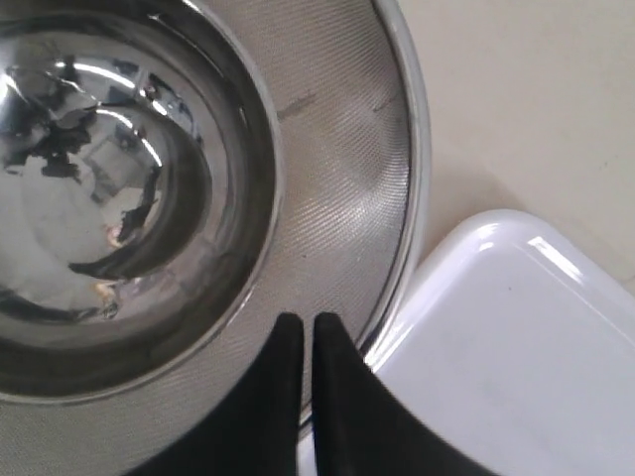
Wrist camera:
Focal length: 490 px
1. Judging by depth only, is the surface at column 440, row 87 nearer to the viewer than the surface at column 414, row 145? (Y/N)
N
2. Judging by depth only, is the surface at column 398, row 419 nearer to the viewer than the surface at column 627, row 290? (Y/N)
Y
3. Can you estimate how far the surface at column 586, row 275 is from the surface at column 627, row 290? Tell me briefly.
Best guess: 19 millimeters.
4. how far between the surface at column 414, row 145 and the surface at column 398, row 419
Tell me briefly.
roughly 92 millimeters
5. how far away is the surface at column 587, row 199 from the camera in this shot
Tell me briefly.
Close to 223 millimeters.
